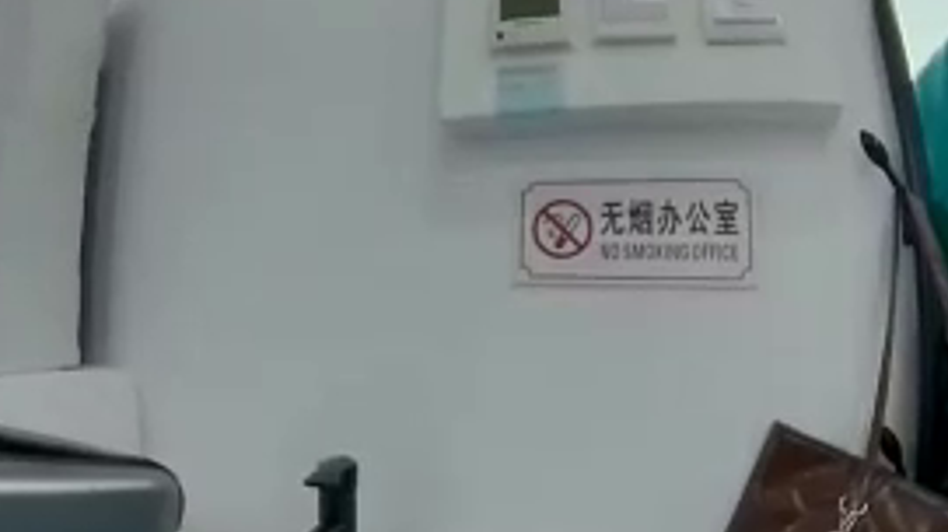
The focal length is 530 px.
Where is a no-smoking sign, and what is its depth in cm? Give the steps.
Pixel: (638, 232)
Edges: (522, 232), (750, 232)
Size in the image = 750 - 522 = 228 px
True size ≈ 23.7 cm
Distance = focal length * true size / size in the image = 530 * 23.7 / 228 = 55.1 cm
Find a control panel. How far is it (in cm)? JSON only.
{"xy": [529, 12], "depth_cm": 52.3}
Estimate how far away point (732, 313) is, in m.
0.488
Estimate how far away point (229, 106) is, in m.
0.697
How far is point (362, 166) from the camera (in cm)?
62.7
